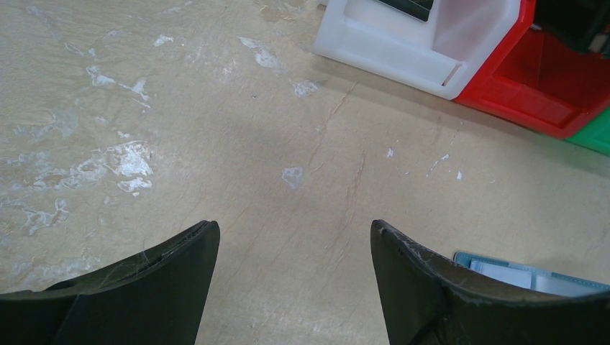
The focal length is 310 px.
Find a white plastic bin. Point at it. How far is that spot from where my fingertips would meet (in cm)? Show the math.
Where the fingertips would meet: pixel (293, 227), depth: about 14.8 cm
White plastic bin: pixel (429, 54), depth: about 21.7 cm
Forward = object depth - fingertip depth = 21.7 - 14.8 = 6.9 cm
Right of the fingertips: about 9.2 cm
Down from the fingertips: about -11.0 cm
Total distance = sqrt(forward^2 + right^2 + down^2) = sqrt(6.9^2 + 9.2^2 + (-11.0)^2) = 15.9 cm
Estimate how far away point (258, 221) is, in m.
0.227
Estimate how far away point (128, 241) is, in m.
0.204
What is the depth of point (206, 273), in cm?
12.9
